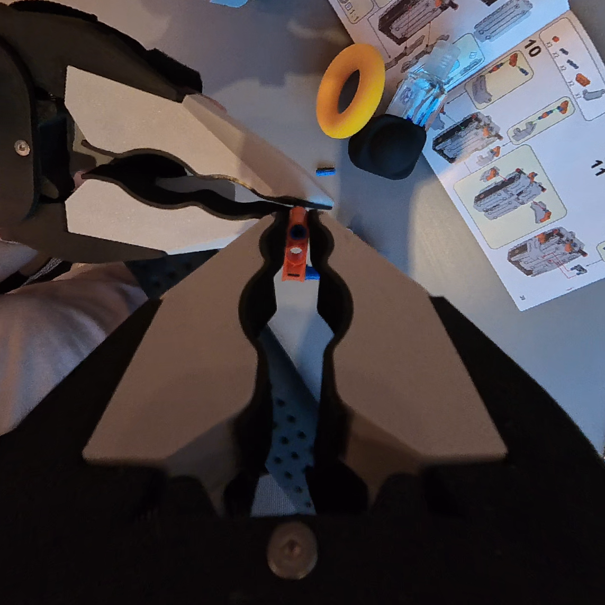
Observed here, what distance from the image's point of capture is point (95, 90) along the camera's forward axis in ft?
0.451

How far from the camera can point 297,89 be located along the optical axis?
0.334 metres

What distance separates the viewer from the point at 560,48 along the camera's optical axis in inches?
10.41

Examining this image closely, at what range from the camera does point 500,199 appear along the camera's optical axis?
12.76 inches

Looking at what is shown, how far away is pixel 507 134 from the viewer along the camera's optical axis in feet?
0.979

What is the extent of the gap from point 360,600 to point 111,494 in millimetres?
36

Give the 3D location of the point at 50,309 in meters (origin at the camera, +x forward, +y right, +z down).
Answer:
(0.446, -0.262, 0.004)

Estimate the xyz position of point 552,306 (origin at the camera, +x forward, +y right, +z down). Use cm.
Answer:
(35.2, 20.5, 0.0)

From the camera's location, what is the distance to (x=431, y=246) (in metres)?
0.360

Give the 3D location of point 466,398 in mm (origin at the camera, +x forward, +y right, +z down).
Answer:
(76, 28, 16)

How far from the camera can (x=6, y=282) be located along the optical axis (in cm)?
47.4

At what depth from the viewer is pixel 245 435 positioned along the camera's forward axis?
0.074 m

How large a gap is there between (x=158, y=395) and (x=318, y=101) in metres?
0.298

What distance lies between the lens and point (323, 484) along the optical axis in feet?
1.588
